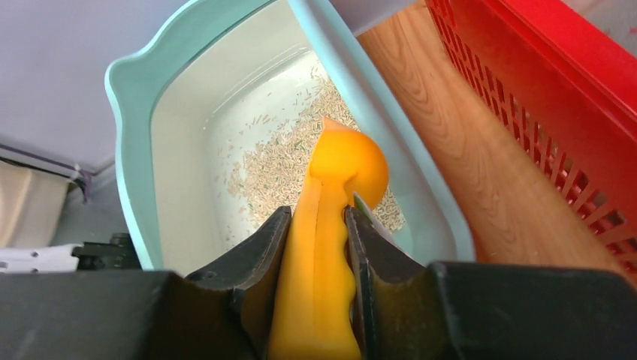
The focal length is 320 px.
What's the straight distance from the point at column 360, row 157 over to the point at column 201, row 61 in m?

~0.424 m.

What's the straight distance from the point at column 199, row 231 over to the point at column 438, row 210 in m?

~0.334 m.

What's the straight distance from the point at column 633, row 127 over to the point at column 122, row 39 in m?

~0.553 m.

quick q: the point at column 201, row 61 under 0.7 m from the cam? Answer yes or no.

Yes.

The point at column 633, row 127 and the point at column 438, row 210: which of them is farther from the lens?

The point at column 438, row 210.

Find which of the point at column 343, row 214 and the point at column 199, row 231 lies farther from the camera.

The point at column 199, row 231.

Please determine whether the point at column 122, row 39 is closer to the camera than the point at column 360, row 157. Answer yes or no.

No.

